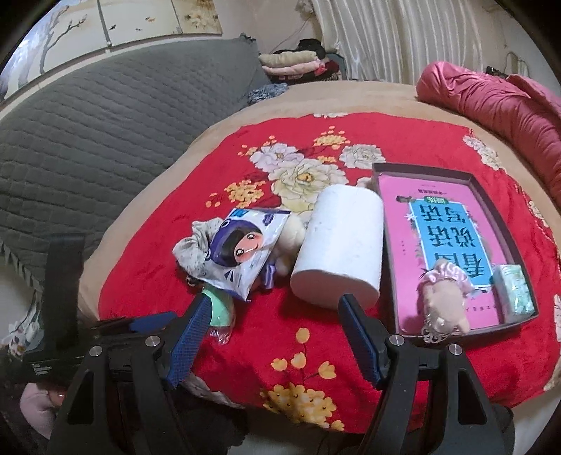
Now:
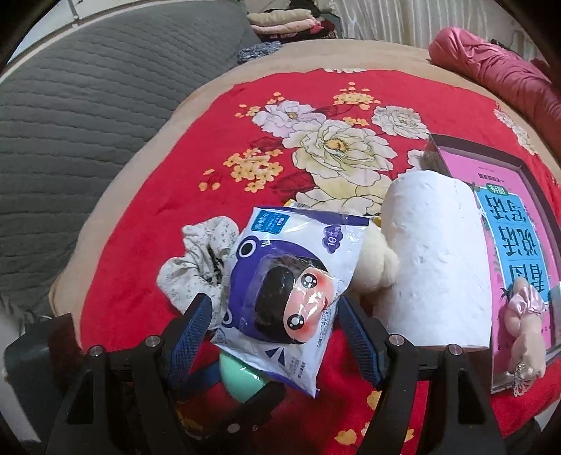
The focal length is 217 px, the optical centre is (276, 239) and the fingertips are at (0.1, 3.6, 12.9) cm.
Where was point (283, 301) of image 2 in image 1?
[236, 243]
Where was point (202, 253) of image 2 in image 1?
[202, 236]
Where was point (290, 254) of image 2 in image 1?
[245, 226]
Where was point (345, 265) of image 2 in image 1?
[272, 232]
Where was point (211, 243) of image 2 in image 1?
[208, 230]
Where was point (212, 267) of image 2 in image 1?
[207, 245]
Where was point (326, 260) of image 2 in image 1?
[263, 229]
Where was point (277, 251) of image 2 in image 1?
[239, 224]
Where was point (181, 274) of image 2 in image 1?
[188, 247]
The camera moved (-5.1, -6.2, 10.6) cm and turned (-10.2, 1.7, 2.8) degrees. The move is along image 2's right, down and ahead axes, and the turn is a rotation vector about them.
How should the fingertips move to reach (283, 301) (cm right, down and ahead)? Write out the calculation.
Same point in image 1: (236, 243)
Lens distortion: small
With the camera's turn undone = (236, 243) rotated by (10.2, -1.7, -2.8) degrees = (228, 206)
Shift in y = 206 - 301 = -95 px
Pixels from centre = 206 - 239 = -33 px
Depth = (focal length × move down - pixels from centre × move ahead) / shift = (217 × (-6.2) - (-33) × 10.6) / (-95) = (-1345.4 - (-349.8)) / (-95) = -995.6 / (-95) = 10.5 cm
Right of the camera = (x - centre x) × depth / focal length = (283 - 276) × 10.5 / 217 = 0.3 cm
Down from the camera = (y - centre y) × depth / focal length = (301 - 239) × 10.5 / 217 = 3.0 cm
Offset = (right, down, depth) - fingertips = (0.3, 3.0, 10.5) - (0.1, 3.6, 12.9) = (0.2, -0.6, -2.4) cm
Between the fingers? maybe
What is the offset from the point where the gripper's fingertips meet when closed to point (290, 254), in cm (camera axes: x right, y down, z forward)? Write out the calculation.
Same point in image 1: (245, 226)
Lens distortion: small
With the camera's turn undone = (245, 226) rotated by (10.2, -1.7, -2.8) degrees = (236, 188)
Shift in y = 188 - 254 = -66 px
Pixels from centre = 188 - 239 = -51 px
Depth = (focal length × move down - pixels from centre × move ahead) / shift = (217 × (-6.2) - (-51) × 10.6) / (-66) = (-1345.4 - (-540.6)) / (-66) = -804.8 / (-66) = 12.2 cm
Right of the camera = (x - centre x) × depth / focal length = (290 - 276) × 12.2 / 217 = 0.8 cm
Down from the camera = (y - centre y) × depth / focal length = (254 - 239) × 12.2 / 217 = 0.8 cm
Offset = (right, down, depth) - fingertips = (0.8, 0.8, 12.2) - (0.1, 3.6, 12.9) = (0.7, -2.8, -0.7) cm
Between the fingers? no
